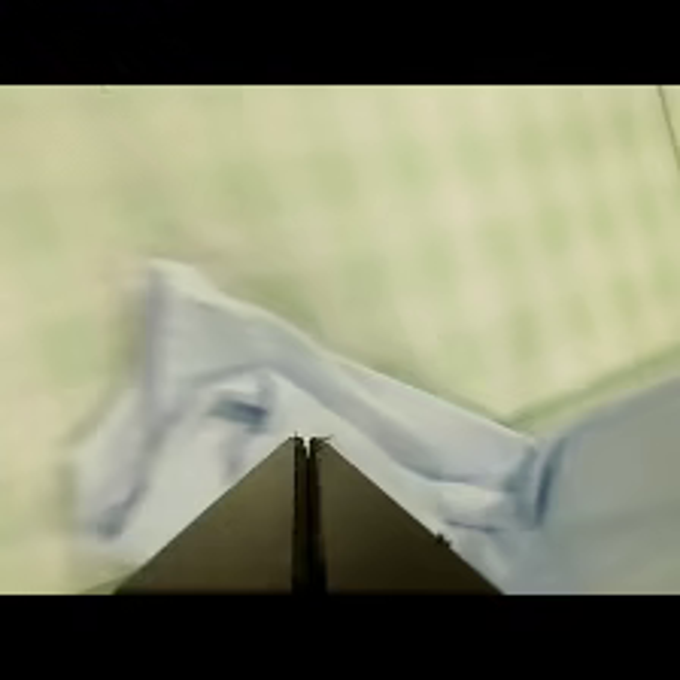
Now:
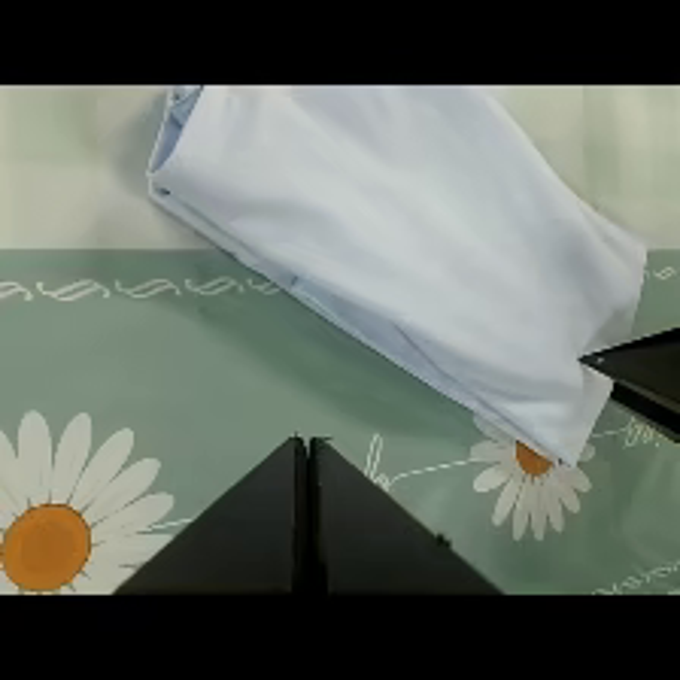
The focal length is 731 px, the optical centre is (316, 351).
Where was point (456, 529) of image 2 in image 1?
out of view
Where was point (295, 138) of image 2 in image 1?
[175, 453]
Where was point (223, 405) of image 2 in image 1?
out of view
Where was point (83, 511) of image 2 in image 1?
out of view
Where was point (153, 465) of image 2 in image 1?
out of view
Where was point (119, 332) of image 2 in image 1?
out of view
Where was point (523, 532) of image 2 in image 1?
out of view
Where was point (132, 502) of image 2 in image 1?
out of view
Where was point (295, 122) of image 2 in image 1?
[173, 440]
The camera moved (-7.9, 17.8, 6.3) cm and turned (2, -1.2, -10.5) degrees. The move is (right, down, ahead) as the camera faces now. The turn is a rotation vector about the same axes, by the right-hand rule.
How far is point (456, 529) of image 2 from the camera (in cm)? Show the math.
In image 1: out of view, so can't triangulate
Depth: about 44.2 cm
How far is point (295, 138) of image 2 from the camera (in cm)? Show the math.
In image 1: (175, 453)
Lens distortion: small
Without the rotation = (175, 453) rotated by (-2, 1.2, 10.5) degrees = (172, 452)
Shift in y = 452 - 138 = 314 px
Pixels from centre = 452 - 351 = 101 px
Depth = (focal length * move down - pixels from centre * move ahead) / shift = (731 * 17.8 - 101 * 6.3) / 314 = (13011.8 - 636.3) / 314 = 12375.5 / 314 = 39.4 cm
